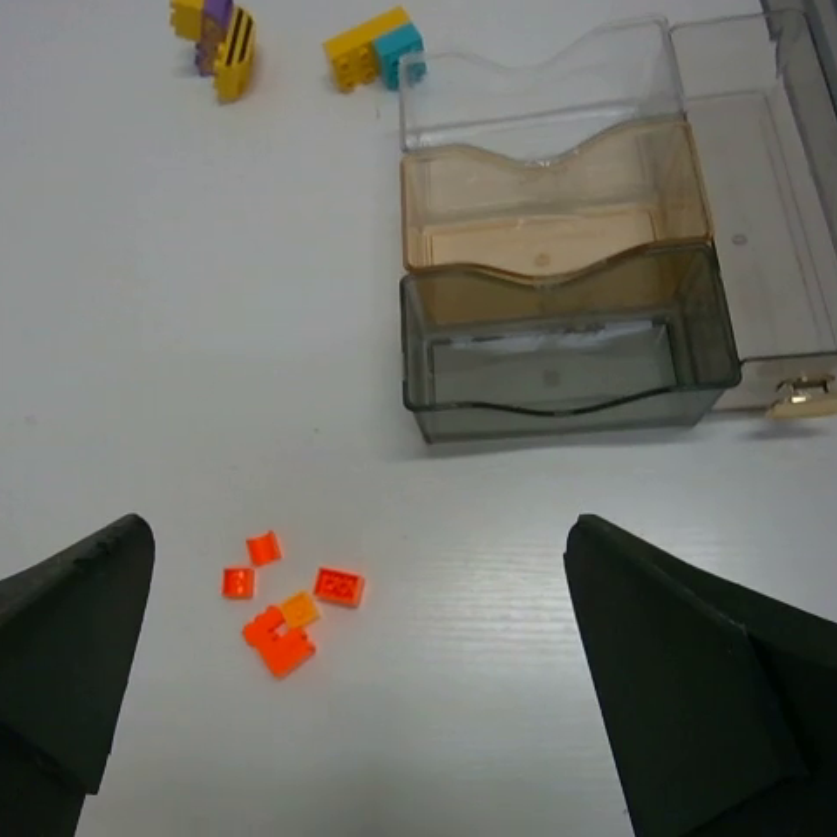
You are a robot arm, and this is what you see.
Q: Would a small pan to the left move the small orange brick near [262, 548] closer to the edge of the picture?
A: No.
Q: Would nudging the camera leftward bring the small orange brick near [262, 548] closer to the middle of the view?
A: Yes.
